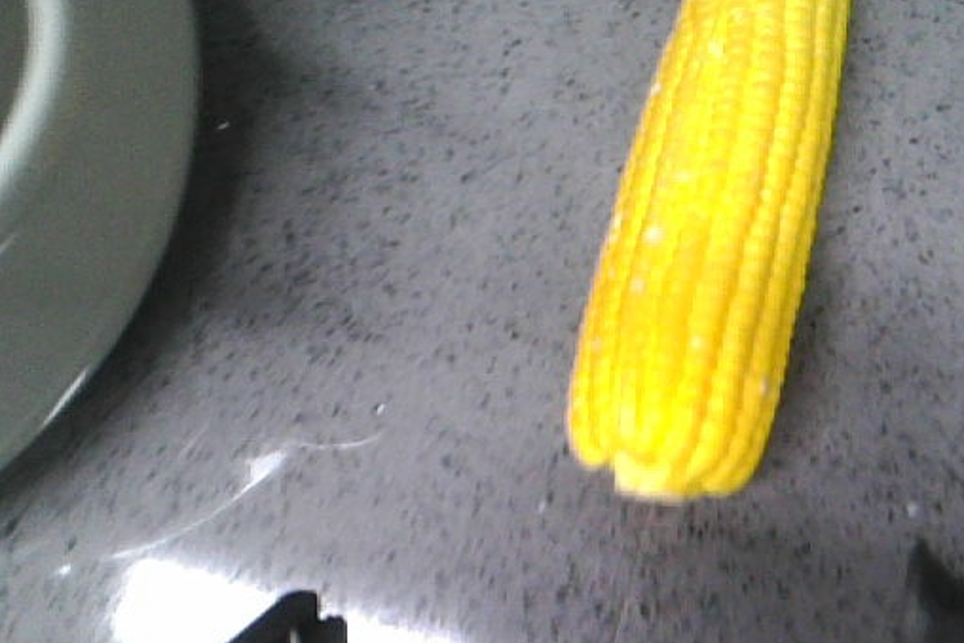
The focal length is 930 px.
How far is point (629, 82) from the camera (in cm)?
27.3
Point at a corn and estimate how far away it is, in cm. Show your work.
Position in the image: (701, 279)
Endpoints: (618, 200), (808, 244)
Apparent size = sqrt((808 - 618)**2 + (244 - 200)**2) = 195 px
Actual size ~ 4.8 cm
Distance from the camera = focal length * actual size / apparent size = 930 * 4.8 / 195 = 22.9 cm
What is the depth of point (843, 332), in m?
0.26
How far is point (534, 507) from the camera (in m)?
0.25
